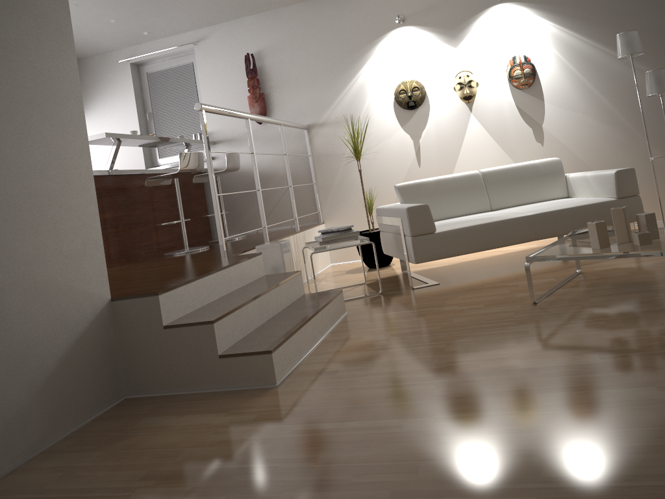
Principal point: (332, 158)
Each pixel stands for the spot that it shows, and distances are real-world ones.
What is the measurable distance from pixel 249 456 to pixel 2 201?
4.25 ft

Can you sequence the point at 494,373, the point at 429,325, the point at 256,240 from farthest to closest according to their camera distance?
the point at 256,240
the point at 429,325
the point at 494,373

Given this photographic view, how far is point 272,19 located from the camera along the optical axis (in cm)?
617

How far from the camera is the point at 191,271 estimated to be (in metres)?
3.23

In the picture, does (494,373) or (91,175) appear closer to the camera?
(494,373)

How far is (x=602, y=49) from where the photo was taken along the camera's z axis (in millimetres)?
5286

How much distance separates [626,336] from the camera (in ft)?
7.52

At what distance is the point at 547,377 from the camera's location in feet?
6.58

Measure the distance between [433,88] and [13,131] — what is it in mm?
4173

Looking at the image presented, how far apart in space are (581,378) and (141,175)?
420 centimetres

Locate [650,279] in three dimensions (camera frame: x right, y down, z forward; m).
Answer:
(1.77, 0.67, 3.16)

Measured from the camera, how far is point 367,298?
12.8ft

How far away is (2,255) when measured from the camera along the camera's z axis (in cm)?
210

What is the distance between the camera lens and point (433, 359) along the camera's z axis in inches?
94.7

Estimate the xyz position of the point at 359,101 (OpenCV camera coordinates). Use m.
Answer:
(0.28, -0.59, 5.90)

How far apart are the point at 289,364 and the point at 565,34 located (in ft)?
13.9

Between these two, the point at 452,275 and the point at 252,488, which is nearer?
the point at 252,488

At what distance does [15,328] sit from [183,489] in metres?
0.93

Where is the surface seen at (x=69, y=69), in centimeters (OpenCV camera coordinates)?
(-121, -41, 262)

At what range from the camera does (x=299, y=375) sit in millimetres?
2487

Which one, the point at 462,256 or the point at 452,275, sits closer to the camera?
the point at 452,275

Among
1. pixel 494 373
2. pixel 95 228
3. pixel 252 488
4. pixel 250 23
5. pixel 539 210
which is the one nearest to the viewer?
pixel 252 488

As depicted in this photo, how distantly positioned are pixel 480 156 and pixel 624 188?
5.28 ft
